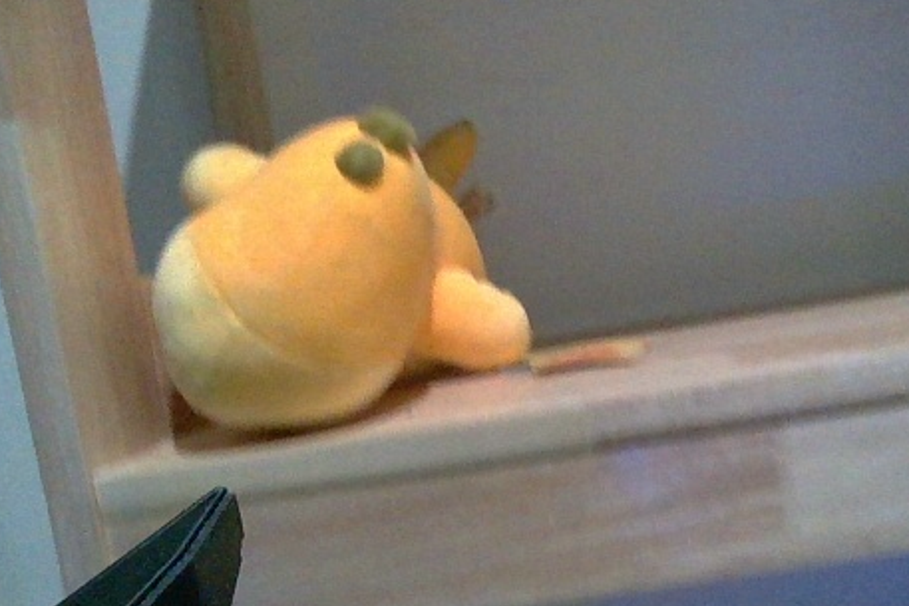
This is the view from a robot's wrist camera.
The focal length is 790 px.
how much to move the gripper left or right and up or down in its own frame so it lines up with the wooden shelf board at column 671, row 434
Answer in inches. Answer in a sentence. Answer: To center the wooden shelf board at column 671, row 434 on the tool axis, the gripper moves 1.9 inches right and 3.8 inches down.
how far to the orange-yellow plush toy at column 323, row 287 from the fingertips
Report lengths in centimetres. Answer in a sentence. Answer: The gap between the jaw tips and the orange-yellow plush toy at column 323, row 287 is about 19.5 centimetres.
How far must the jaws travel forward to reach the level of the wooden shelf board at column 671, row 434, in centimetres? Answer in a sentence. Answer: The forward distance from the fingertips along the gripper's pointing direction to the wooden shelf board at column 671, row 434 is 15.0 centimetres.
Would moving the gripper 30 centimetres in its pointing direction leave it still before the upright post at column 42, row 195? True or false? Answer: False.
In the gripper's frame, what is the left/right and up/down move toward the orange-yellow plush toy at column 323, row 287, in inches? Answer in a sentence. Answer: The alignment correction needed for the orange-yellow plush toy at column 323, row 287 in the gripper's frame is 2.9 inches left and 2.0 inches down.
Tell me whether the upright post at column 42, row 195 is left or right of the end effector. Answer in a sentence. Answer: Horizontally, the upright post at column 42, row 195 is offset from the gripper to the left.
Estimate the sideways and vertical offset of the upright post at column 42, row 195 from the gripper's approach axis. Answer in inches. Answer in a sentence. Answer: In the end effector's frame, pointing the fingers straight at the upright post at column 42, row 195 calls for a shift of 7.0 inches left and 1.0 inches down.
